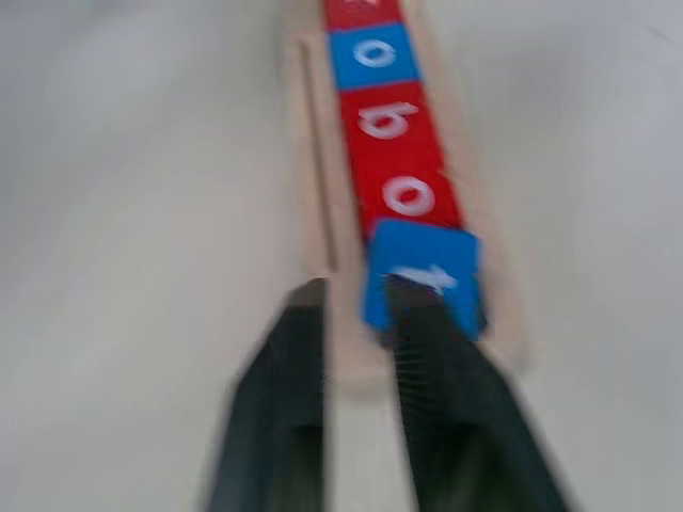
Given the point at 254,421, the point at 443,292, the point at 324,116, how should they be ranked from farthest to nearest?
the point at 324,116 > the point at 443,292 > the point at 254,421

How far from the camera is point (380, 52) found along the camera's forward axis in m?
0.149

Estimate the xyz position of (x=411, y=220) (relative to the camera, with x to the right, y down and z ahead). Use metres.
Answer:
(0.022, -0.010, 0.122)

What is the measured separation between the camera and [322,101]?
0.490 ft

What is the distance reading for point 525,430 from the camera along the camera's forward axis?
0.200 feet

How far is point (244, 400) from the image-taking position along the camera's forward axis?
0.064 meters

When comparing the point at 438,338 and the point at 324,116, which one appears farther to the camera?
the point at 324,116

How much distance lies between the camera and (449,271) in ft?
0.356

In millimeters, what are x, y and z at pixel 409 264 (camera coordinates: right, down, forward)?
(19, 2, 109)

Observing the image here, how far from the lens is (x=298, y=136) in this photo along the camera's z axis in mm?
149

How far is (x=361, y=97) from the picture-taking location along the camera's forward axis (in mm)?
142

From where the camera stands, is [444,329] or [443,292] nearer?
[444,329]

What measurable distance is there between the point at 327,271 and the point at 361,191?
0.026 m

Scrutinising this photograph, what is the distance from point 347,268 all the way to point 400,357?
51 mm

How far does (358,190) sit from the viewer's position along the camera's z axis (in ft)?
0.425

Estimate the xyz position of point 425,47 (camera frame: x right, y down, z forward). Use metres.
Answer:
(0.034, -0.079, 0.158)

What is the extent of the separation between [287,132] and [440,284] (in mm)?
86

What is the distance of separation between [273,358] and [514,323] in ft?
0.273

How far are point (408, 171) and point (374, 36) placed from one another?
0.198ft

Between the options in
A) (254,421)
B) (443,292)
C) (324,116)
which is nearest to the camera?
(254,421)

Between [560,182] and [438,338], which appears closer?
[438,338]

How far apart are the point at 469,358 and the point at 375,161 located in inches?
3.10

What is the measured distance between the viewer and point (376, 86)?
14.3 cm
